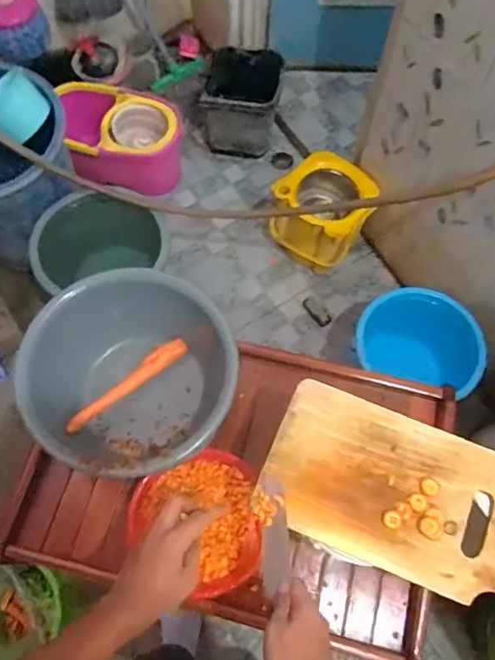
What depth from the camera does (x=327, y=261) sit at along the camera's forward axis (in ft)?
5.03

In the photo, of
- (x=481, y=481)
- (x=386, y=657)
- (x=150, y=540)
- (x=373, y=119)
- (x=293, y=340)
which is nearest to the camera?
(x=150, y=540)

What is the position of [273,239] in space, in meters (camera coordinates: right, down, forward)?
(0.081, -0.282, 1.649)

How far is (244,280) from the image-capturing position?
5.298 ft

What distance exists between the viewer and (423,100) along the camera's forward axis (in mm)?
1170

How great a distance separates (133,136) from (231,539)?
1386 mm

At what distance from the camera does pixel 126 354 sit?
2.814ft

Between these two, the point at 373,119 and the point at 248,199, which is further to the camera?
the point at 248,199

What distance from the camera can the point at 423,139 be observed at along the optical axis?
122.4cm

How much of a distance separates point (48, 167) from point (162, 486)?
36.79 inches

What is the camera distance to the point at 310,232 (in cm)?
150.7

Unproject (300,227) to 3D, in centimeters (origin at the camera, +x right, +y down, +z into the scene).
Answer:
(15.5, -29.3, 152.0)

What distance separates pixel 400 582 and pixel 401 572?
0.20 metres

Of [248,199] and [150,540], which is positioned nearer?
[150,540]

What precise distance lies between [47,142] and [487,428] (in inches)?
53.59

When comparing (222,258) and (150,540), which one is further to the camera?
(222,258)

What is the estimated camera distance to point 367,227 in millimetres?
1586

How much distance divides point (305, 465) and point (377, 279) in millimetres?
1101

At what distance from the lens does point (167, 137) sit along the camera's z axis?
1.66 metres

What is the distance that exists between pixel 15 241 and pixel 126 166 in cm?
46.7

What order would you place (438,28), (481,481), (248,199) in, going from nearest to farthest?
(481,481) < (438,28) < (248,199)

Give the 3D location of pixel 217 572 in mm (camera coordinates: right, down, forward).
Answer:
(-42, 344, 713)

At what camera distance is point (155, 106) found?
166.0 centimetres
